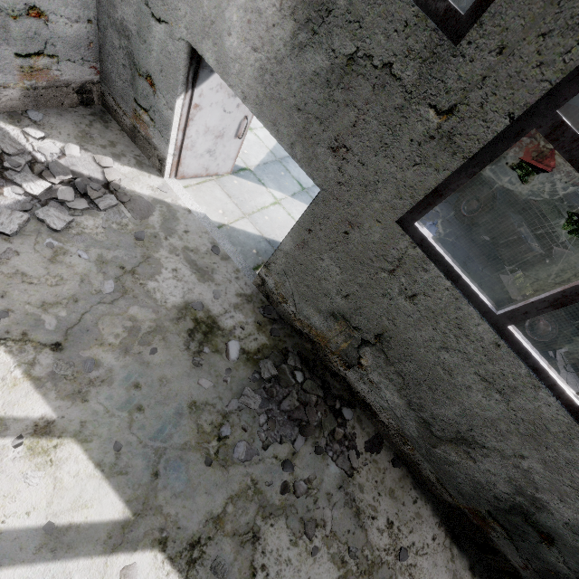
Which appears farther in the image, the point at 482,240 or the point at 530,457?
the point at 482,240

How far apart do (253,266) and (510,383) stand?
3.94 m

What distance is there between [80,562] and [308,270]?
376 centimetres

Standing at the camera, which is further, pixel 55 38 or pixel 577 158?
pixel 55 38

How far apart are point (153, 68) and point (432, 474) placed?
23.3 ft

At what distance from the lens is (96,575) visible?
267 cm

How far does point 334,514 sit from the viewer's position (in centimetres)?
386

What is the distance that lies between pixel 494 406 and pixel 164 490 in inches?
148

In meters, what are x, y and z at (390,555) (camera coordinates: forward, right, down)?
(3.95, 1.38, 3.64)

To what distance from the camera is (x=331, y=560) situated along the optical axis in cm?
360

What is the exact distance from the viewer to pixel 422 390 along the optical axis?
3.73 m

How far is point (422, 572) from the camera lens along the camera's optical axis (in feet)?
13.3

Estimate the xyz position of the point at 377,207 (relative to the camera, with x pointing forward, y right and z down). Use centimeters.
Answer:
(293, 89, -83)

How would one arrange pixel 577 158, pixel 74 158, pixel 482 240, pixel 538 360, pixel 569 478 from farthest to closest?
1. pixel 482 240
2. pixel 74 158
3. pixel 569 478
4. pixel 538 360
5. pixel 577 158

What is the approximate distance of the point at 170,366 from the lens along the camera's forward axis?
3.76 metres

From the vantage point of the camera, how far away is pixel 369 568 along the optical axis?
3.76 metres

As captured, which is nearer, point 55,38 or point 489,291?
point 55,38

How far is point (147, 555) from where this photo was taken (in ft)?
9.46

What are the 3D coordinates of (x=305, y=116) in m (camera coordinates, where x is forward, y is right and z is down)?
(2.94, 0.16, -1.76)

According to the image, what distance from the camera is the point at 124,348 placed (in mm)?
3613

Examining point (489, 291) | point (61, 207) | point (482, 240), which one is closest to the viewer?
point (61, 207)

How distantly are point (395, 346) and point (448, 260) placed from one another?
52.7 inches

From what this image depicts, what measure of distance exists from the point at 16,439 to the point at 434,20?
506cm
